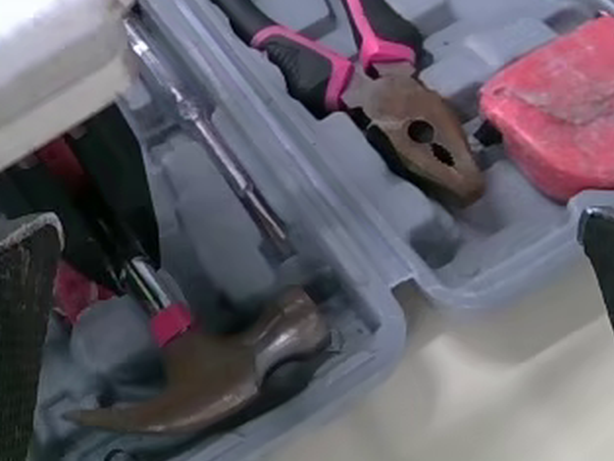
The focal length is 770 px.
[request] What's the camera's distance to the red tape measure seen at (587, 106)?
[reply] around 9.4in
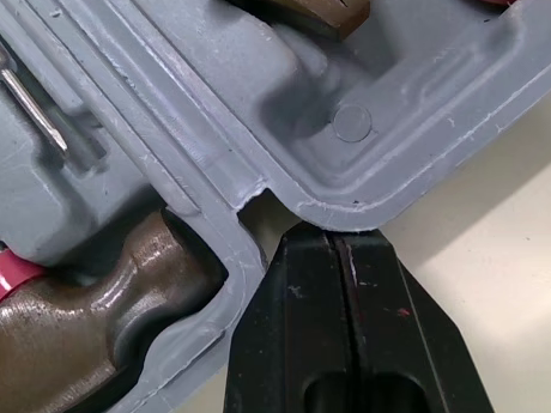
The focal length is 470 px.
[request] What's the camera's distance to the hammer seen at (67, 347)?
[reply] around 3.6in
